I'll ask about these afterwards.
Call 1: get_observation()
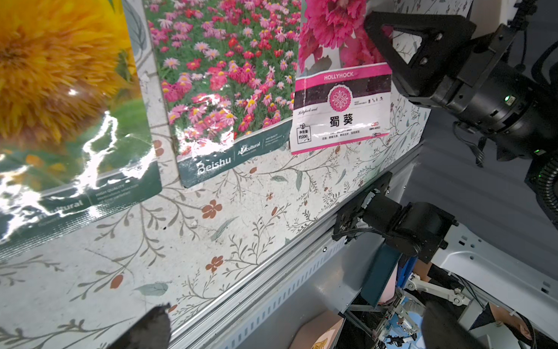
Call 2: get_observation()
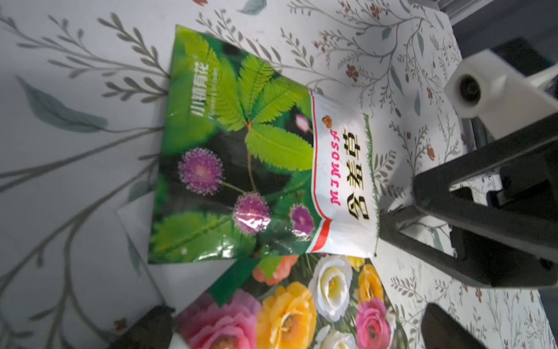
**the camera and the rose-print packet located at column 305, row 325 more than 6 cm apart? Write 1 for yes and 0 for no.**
1

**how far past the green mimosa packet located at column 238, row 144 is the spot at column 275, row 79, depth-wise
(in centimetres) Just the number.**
2.2

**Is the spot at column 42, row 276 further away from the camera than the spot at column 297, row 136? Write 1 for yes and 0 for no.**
0

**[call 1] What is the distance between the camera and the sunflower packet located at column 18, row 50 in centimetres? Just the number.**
10.4

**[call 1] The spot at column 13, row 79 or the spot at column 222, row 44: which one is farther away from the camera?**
spot at column 222, row 44

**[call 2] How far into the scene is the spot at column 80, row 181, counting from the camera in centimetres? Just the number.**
9.5

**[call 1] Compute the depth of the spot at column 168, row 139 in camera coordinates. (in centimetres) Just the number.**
16.3

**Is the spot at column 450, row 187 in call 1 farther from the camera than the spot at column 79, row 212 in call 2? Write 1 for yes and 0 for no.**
1

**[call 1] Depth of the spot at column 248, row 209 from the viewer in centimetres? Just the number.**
25.2

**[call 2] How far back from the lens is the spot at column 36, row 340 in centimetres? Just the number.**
8.2

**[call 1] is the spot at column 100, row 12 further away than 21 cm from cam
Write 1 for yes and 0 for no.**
0

